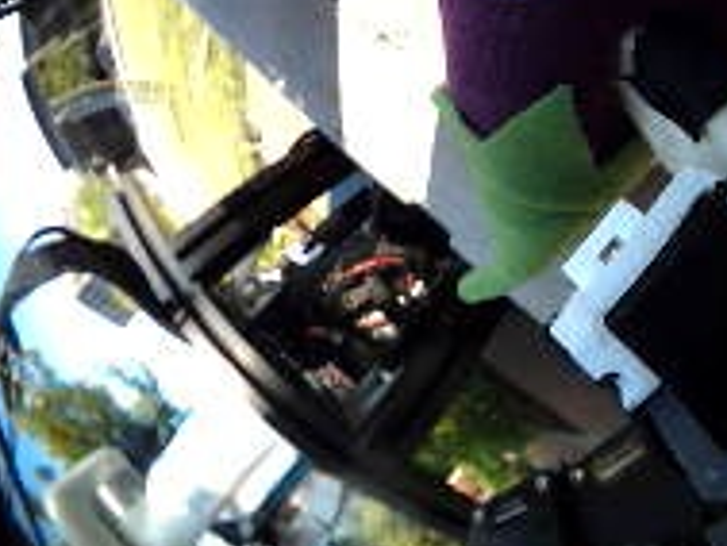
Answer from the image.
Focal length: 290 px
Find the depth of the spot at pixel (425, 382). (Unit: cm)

25.4

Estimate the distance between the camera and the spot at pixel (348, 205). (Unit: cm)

55.5

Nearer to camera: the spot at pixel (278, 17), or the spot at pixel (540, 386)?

spot at pixel (278, 17)

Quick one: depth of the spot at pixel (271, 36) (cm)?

17.7

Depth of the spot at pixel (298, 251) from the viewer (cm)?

52.2

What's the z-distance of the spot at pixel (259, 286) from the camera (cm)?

46.6

